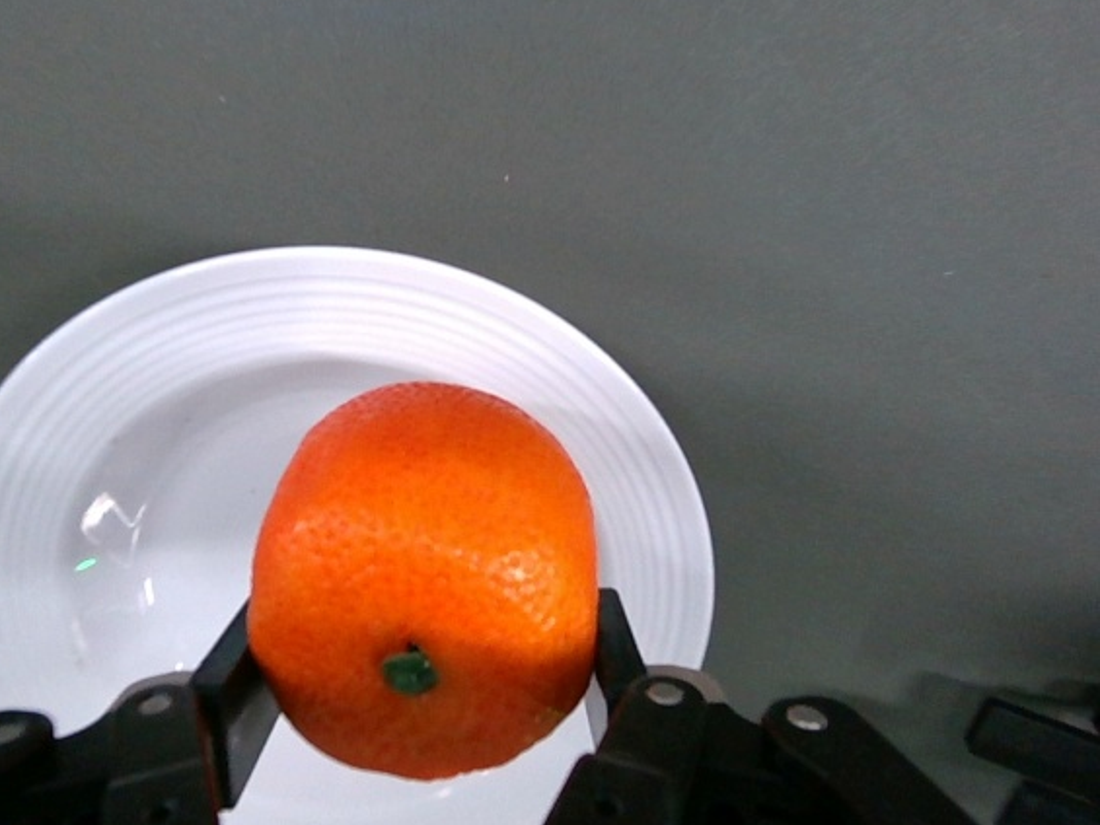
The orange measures 6.0 centimetres across.
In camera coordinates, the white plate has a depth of 21.1 centimetres.
